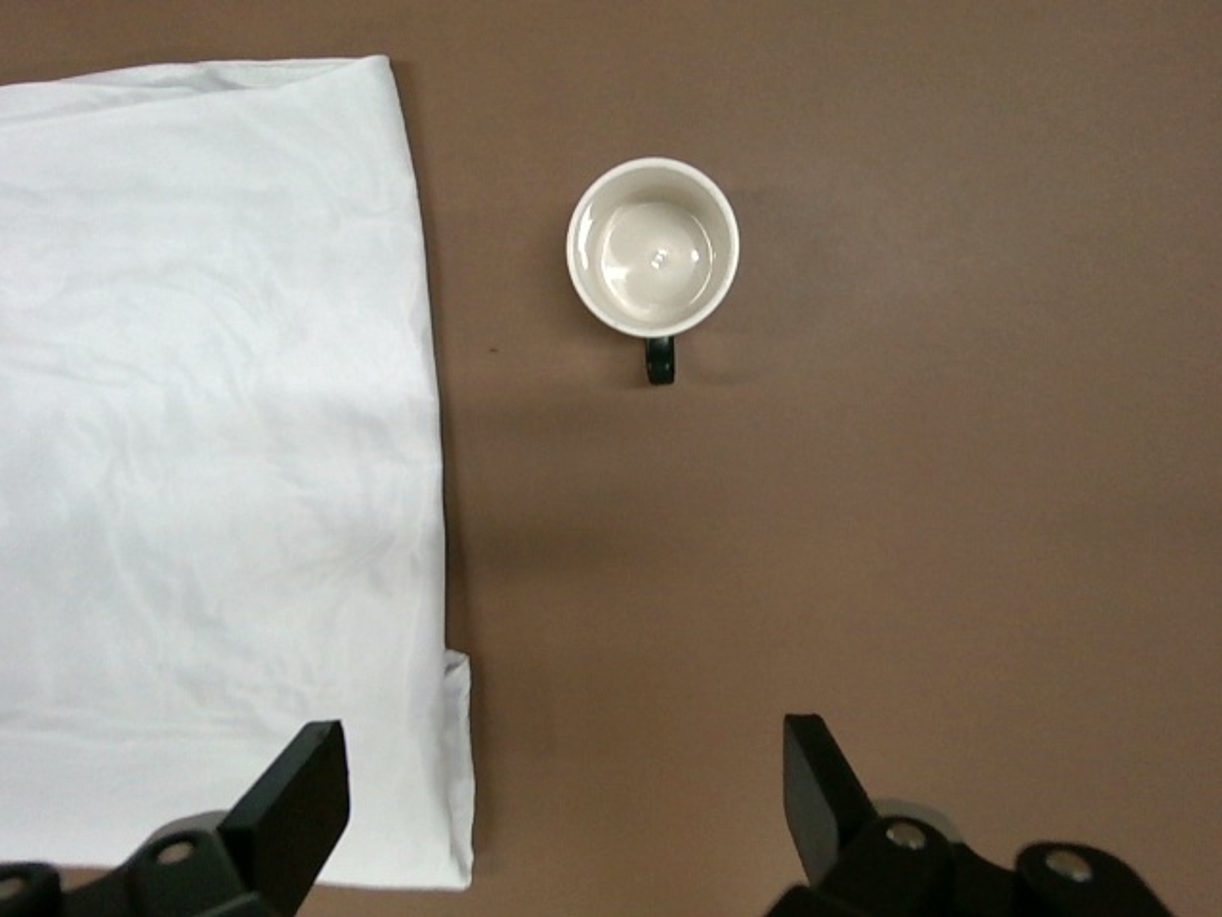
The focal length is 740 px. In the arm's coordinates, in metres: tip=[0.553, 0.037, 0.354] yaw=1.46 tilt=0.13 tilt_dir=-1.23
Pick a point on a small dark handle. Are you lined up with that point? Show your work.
Small dark handle: pixel (659, 348)
Where the gripper would land: (657, 459)
Offset right in the image ~ 0.006 m
Offset up in the image ~ 0.076 m
Image right, in the arm's axes = (cos(yaw), sin(yaw)) = (cos(1.46), sin(1.46)) = (0.111, 0.994)
Image up, in the arm's axes = (-sin(yaw), cos(yaw)) = (-0.994, 0.111)
Move = offset right * image right + offset up * image up = 0.006 * (0.111, 0.994) + 0.076 * (-0.994, 0.111) = (-0.075, 0.014) m
Target = tip + move = (0.553, 0.037) + (-0.075, 0.014) = (0.478, 0.051) m
Length of the move = sqrt((-0.075)**2 + 0.014**2) = 0.076 m
Lined up (within 0.02 m)? 0.076 >= 0.02, so no
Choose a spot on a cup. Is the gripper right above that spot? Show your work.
Cup: pixel (652, 249)
Where the gripper would land: (657, 459)
Offset right in the image ~ -0.002 m
Offset up in the image ~ 0.139 m
Image right, in the arm's axes = (cos(yaw), sin(yaw)) = (cos(1.46), sin(1.46)) = (0.111, 0.994)
Image up, in the arm's axes = (-sin(yaw), cos(yaw)) = (-0.994, 0.111)
Move = offset right * image right + offset up * image up = -0.002 * (0.111, 0.994) + 0.139 * (-0.994, 0.111) = (-0.138, 0.013) m
Target = tip + move = (0.553, 0.037) + (-0.138, 0.013) = (0.415, 0.050) m
Length of the move = sqrt((-0.138)**2 + 0.013**2) = 0.139 m
Lined up (within 0.02 m)? 0.139 >= 0.02, so no
